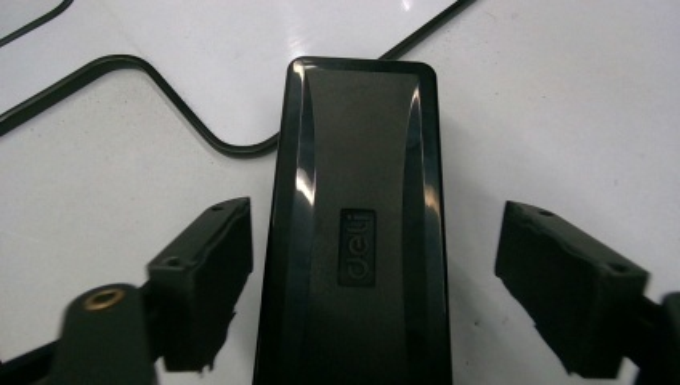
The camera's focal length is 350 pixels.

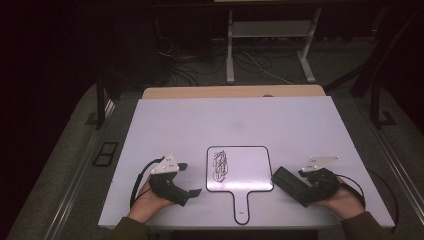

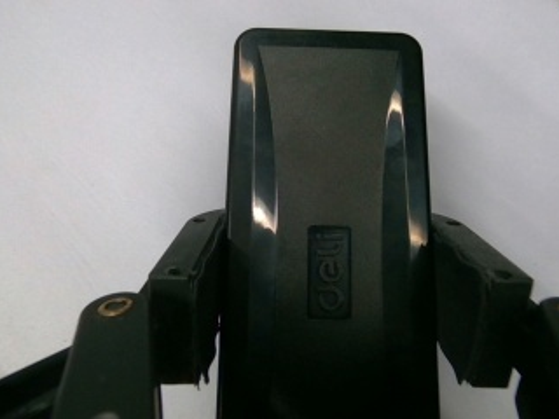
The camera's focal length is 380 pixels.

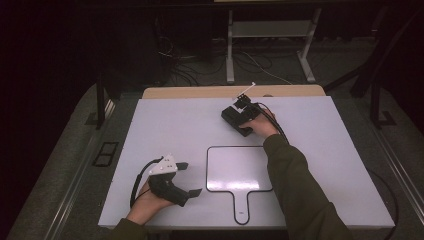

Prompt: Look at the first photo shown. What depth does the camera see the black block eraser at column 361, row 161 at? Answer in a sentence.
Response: From the lens, the black block eraser at column 361, row 161 is about 0.101 meters away.

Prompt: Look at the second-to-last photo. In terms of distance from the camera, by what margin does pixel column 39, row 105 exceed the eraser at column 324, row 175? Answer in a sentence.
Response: The depth of pixel column 39, row 105 minus the depth of the eraser at column 324, row 175 comes out to 0.072 meters.

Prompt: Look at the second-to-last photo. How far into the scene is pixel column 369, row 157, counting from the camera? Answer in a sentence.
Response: The depth of pixel column 369, row 157 is 0.081 meters.

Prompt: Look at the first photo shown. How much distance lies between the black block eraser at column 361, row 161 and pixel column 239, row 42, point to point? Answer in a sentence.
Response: The straight-line distance between the black block eraser at column 361, row 161 and pixel column 239, row 42 is 0.093 meters.

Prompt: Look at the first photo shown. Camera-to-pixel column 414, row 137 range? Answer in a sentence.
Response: Pixel column 414, row 137 sits 0.103 meters from the camera.

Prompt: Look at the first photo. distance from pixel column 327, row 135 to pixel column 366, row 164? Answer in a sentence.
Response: The segment joining pixel column 327, row 135 and pixel column 366, row 164 has a length of 0.015 meters.

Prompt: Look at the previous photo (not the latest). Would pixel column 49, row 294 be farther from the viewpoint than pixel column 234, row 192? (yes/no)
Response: Yes

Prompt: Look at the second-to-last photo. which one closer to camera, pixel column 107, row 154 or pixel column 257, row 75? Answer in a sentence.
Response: Of pixel column 107, row 154 and pixel column 257, row 75, nearest the camera position is pixel column 257, row 75.

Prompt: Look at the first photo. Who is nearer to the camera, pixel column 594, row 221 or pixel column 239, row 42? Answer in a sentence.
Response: Depth-wise, of pixel column 594, row 221 and pixel column 239, row 42, the nearer is pixel column 594, row 221.

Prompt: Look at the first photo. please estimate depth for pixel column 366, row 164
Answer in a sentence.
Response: Pixel column 366, row 164 appears at a camera distance of 0.101 meters.

